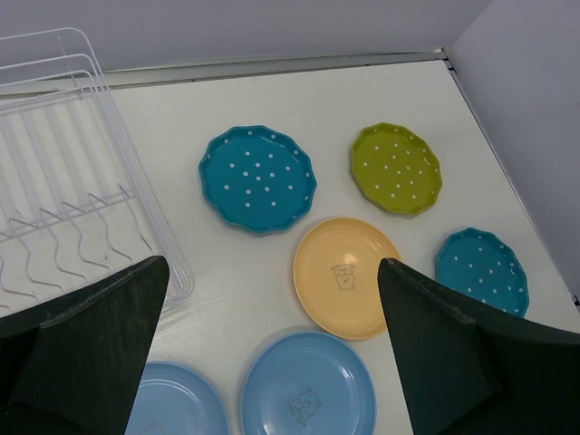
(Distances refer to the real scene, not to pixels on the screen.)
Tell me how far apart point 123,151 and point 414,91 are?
0.616 m

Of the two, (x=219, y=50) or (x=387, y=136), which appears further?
(x=387, y=136)

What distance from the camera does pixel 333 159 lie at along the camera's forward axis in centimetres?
66.3

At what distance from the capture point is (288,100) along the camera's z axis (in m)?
0.682

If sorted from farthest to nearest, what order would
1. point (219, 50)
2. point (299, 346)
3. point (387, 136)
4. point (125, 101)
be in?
1. point (387, 136)
2. point (219, 50)
3. point (125, 101)
4. point (299, 346)

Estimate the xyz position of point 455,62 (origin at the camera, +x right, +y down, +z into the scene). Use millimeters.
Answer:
(431, -408, 893)

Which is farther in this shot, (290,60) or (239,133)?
(290,60)

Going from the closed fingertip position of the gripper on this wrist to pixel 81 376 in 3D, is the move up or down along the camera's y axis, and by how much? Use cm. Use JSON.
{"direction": "down", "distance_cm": 2.1}

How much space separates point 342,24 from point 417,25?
0.201 meters

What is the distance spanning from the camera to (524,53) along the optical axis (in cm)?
74.2

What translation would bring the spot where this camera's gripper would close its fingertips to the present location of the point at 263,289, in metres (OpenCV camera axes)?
(-0.030, 0.085, 0.397)

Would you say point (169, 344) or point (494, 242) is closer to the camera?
point (169, 344)

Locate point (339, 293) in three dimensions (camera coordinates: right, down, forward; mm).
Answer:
(86, 113, 574)

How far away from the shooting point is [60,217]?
501 mm

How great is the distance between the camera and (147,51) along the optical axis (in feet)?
1.946

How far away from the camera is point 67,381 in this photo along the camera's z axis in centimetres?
8.2

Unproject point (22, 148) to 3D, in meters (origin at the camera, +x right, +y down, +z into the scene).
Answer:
(-0.391, -0.111, 0.519)

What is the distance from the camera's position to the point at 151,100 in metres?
0.603

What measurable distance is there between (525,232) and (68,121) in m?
0.878

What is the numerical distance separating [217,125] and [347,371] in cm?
45.7

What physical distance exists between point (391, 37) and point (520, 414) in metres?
0.862

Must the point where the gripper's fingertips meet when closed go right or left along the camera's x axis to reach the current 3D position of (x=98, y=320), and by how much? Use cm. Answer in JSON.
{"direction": "left", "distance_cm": 4.5}

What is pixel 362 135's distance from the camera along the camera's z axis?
679 millimetres

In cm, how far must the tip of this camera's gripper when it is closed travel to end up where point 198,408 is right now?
40.3

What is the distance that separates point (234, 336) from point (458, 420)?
46.1 cm

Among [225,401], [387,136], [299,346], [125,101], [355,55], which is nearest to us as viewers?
[225,401]

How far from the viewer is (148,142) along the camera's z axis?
57.6 cm
